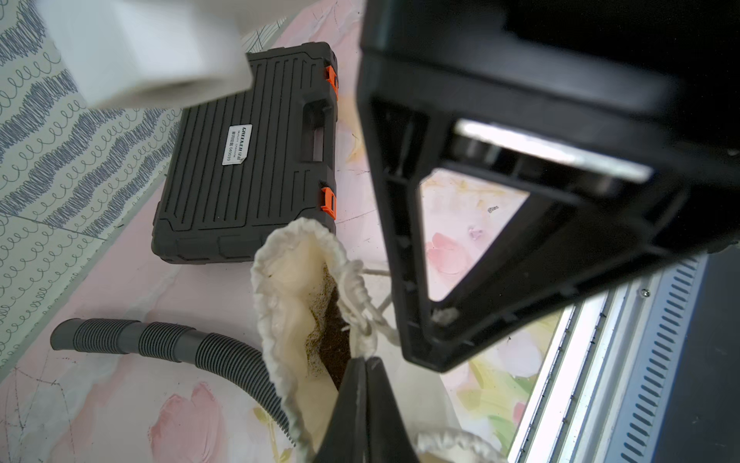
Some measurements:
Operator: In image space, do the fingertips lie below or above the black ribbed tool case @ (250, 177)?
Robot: The fingertips appear below the black ribbed tool case @ (250, 177) in the picture.
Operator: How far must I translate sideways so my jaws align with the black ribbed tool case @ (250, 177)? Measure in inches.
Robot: Just about 7 inches left.
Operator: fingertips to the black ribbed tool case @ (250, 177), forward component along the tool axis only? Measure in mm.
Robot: Roughly 324 millimeters ahead of the tips.
